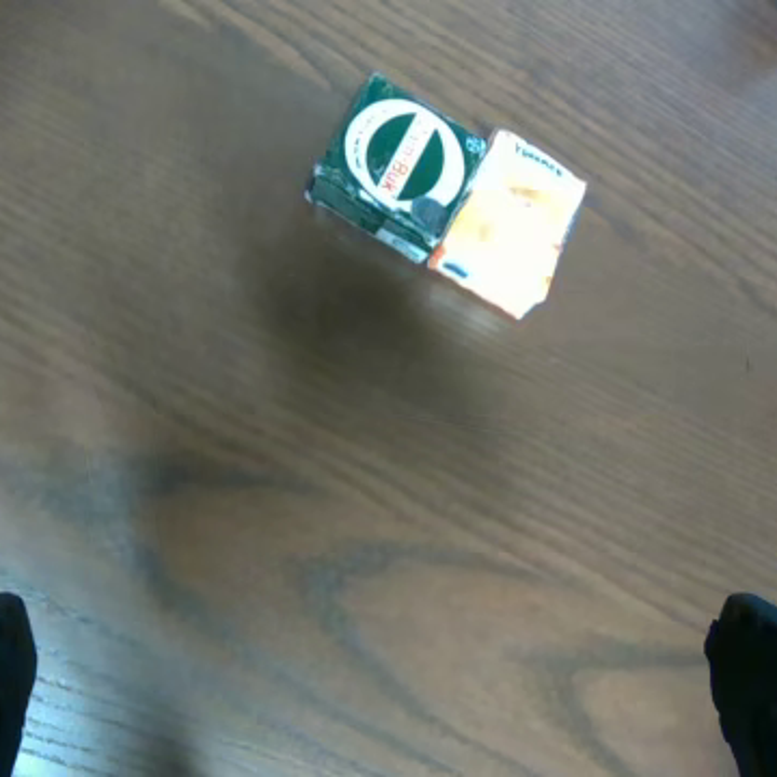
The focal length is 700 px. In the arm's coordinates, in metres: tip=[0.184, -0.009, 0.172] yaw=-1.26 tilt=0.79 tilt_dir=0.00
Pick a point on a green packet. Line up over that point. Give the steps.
Green packet: pixel (400, 160)
Where the gripper would land: (217, 608)
Offset right in the image ≈ 0.065 m
Offset up in the image ≈ 0.188 m
Image right, in the arm's axes = (cos(yaw), sin(yaw)) = (cos(-1.26), sin(-1.26)) = (0.306, -0.952)
Image up, in the arm's axes = (-sin(yaw), cos(yaw)) = (0.952, 0.306)
Move = offset right · image right + offset up · image up = 0.065 · (0.306, -0.952) + 0.188 · (0.952, 0.306) = (0.199, -0.004) m
New position = tip + move = (0.184, -0.009) + (0.199, -0.004) = (0.383, -0.013) m
Length of the move = √(0.199² + (-0.004)²) = 0.199 m
Lined up before the move (within 0.02 m)? 0.199 ≥ 0.02, so no
